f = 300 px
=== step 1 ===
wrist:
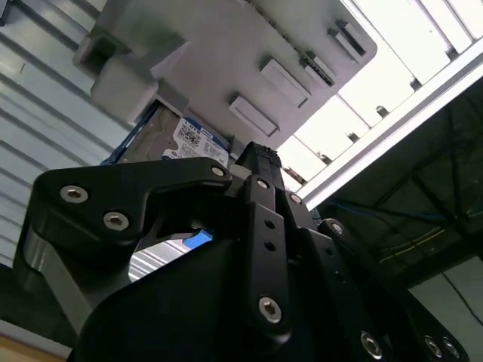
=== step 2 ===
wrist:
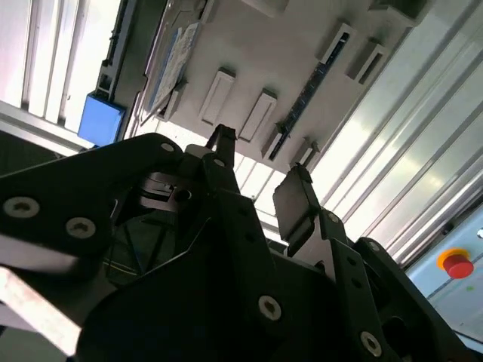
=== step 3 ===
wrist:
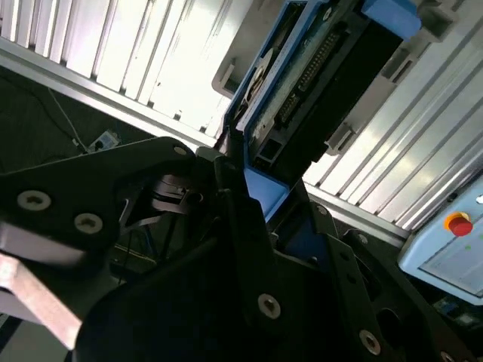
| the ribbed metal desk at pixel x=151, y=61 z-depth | 38.5 centimeters |
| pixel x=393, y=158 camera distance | 45.0 centimeters |
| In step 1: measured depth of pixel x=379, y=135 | 33.7 centimeters |
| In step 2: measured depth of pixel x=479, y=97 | 30.6 centimeters |
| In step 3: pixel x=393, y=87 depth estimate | 39.5 centimeters |
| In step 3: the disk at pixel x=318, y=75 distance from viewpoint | 10.1 centimeters |
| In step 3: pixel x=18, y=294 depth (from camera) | 6.3 centimeters |
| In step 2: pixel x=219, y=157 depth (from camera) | 11.8 centimeters |
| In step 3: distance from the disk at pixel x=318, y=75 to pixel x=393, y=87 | 35.4 centimeters |
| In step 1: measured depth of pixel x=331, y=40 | 27.8 centimeters |
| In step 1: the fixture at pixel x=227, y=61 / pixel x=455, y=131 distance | 124.9 centimeters |
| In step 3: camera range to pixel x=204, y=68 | 38.9 centimeters |
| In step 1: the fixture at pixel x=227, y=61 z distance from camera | 29.0 centimeters |
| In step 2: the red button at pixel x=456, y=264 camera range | 35.6 centimeters |
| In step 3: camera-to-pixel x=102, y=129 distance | 130.8 centimeters |
